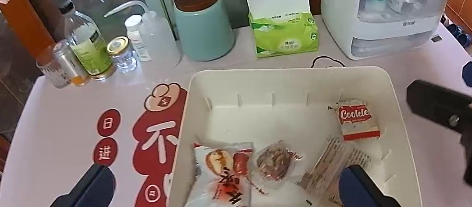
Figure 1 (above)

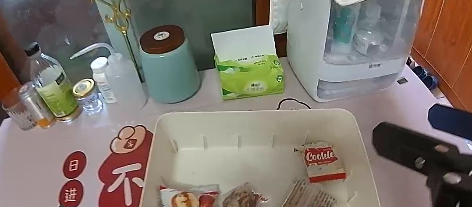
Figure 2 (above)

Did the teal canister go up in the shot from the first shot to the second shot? no
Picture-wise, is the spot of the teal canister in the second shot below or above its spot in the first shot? below
